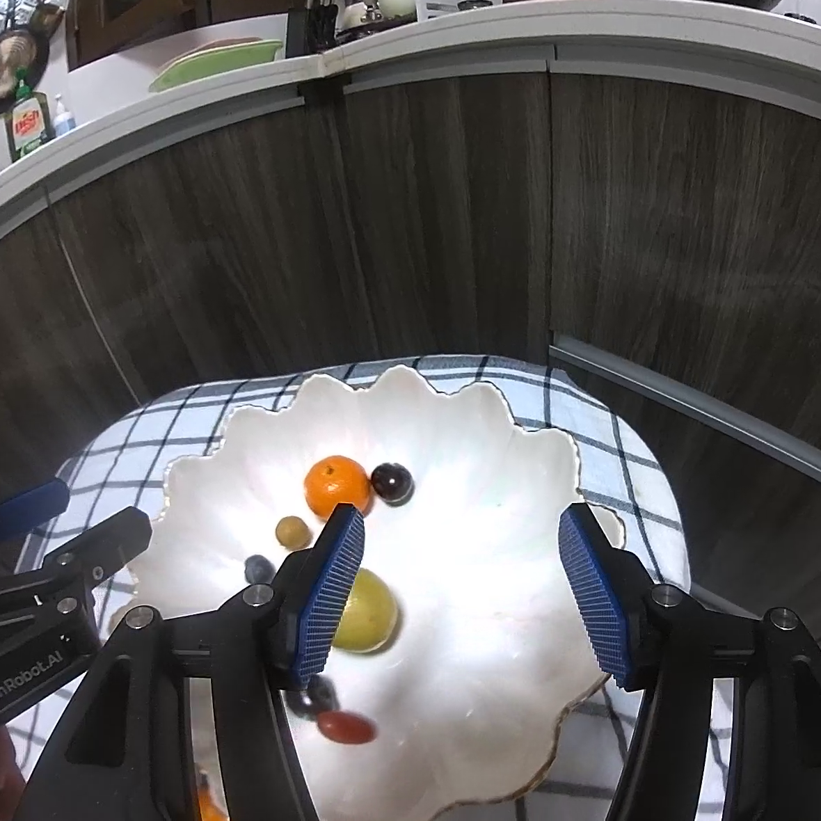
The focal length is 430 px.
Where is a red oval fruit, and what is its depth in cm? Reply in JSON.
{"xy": [344, 728], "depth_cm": 15.5}
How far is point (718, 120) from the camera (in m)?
0.250
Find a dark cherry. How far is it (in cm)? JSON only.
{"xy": [391, 480], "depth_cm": 27.5}
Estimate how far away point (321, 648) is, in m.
0.075
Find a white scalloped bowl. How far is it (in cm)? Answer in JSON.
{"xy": [480, 678], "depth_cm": 19.0}
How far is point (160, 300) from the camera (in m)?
0.473
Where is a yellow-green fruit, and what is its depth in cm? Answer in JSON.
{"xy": [368, 624], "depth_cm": 18.6}
